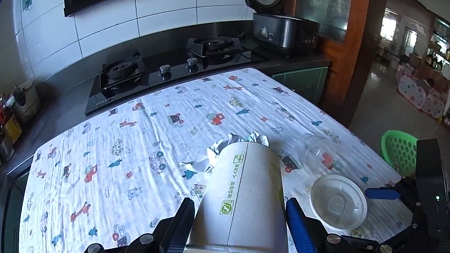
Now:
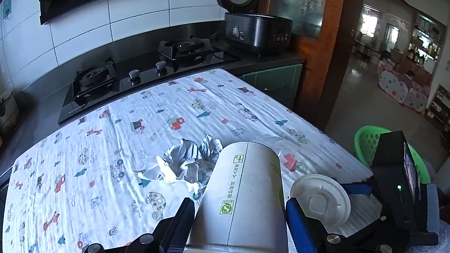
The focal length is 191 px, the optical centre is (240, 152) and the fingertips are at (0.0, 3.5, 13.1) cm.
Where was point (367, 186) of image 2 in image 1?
[396, 191]
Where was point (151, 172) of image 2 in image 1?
[200, 164]
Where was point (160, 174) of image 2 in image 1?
[209, 167]
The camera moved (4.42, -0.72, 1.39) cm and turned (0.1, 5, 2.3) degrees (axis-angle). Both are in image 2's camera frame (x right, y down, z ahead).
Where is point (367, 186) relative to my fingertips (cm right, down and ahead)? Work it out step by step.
In image 1: (396, 191)
Lens distortion: too large to triangulate
Depth by eye ≈ 22.8 cm
Right of the camera ≈ 18.3 cm
Down from the camera ≈ 4.8 cm
From the fingertips = (right, down, depth) − fingertips = (18.3, 4.8, 22.8) − (0.0, 3.5, 13.1) = (18.3, 1.3, 9.7) cm
Between the fingers? no
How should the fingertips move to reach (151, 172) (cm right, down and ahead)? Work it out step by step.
In image 1: (200, 164)
Lens distortion: too large to triangulate
Depth by eye ≈ 23.8 cm
Right of the camera ≈ -12.2 cm
Down from the camera ≈ 2.6 cm
From the fingertips = (right, down, depth) − fingertips = (-12.2, 2.6, 23.8) − (0.0, 3.5, 13.1) = (-12.2, -0.9, 10.7) cm
Between the fingers? no
